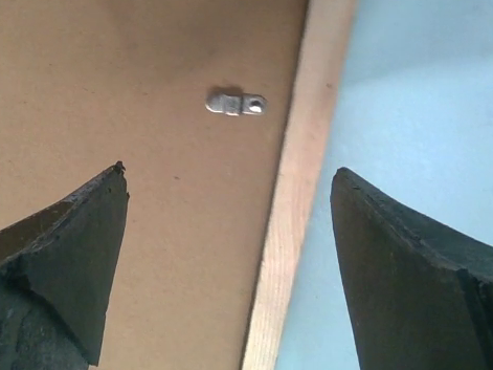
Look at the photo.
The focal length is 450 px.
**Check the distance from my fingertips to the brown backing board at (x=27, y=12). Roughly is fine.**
4 in.

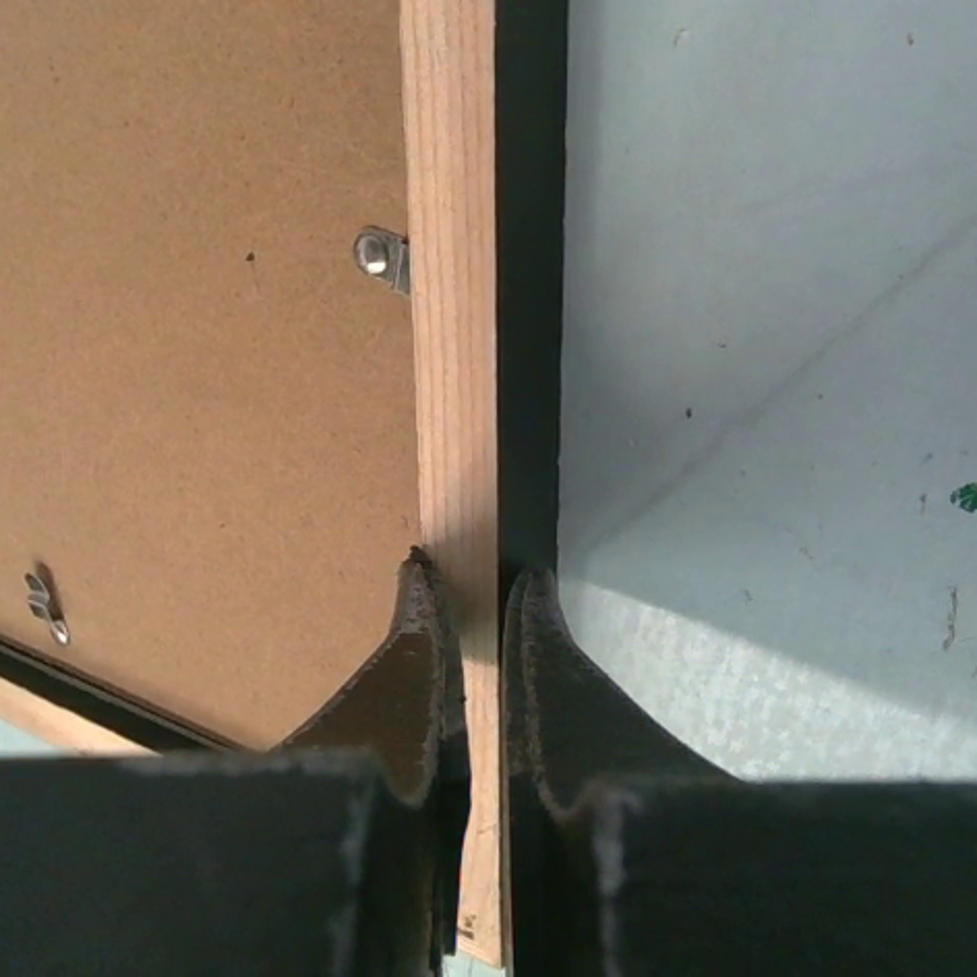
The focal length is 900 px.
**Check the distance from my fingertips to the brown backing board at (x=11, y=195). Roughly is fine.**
5 in.

